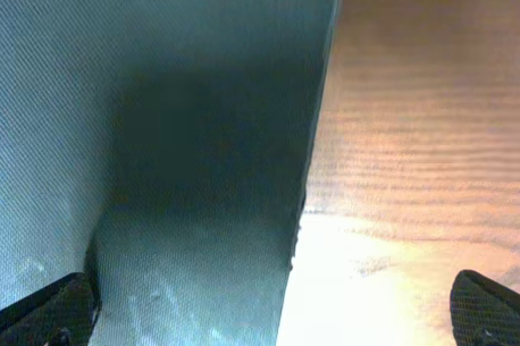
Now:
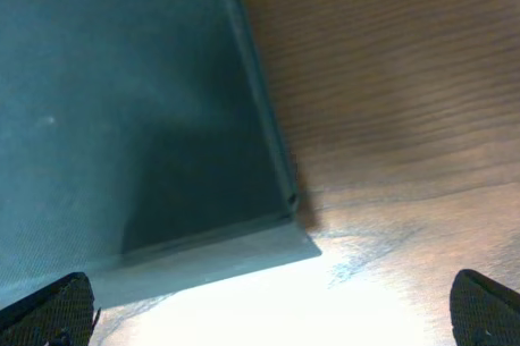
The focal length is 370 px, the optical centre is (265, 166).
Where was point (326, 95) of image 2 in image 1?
[341, 118]
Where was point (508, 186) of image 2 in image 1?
[483, 245]
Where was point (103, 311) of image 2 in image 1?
hidden
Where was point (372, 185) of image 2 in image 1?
[362, 217]
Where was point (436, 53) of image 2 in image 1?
[464, 103]
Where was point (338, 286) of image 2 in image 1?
[305, 298]
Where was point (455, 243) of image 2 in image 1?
[420, 283]
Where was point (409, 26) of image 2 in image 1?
[447, 66]
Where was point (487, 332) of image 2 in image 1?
on the gripper
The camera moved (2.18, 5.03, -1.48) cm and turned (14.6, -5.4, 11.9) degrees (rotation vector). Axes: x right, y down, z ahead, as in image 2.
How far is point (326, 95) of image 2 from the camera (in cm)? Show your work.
Same point in image 1: (341, 118)
Lens distortion: small
Corrected for the turn = (341, 118) rotated by (-14.6, 5.4, -11.9) degrees = (376, 194)
Shift in y = 194 - 95 = 99 px
Pixels from centre = 194 - 166 = 28 px
Depth = (focal length · move down - pixels from centre · move ahead) / shift = (370 · 5.03 - 28 · (-1.48)) / 99 = (1861.1 - (-41.44)) / 99 = 1902.54 / 99 = 19.2 cm
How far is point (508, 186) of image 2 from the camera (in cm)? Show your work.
Same point in image 1: (483, 245)
Lens distortion: small
Corrected for the turn = (483, 245) rotated by (-14.6, 5.4, -11.9) degrees = (577, 300)
Shift in y = 300 - 186 = 114 px
Pixels from centre = 300 - 166 = 134 px
Depth = (focal length · move down - pixels from centre · move ahead) / shift = (370 · 5.03 - 134 · (-1.48)) / 114 = (1861.1 - (-198.32)) / 114 = 2059.42 / 114 = 18.1 cm
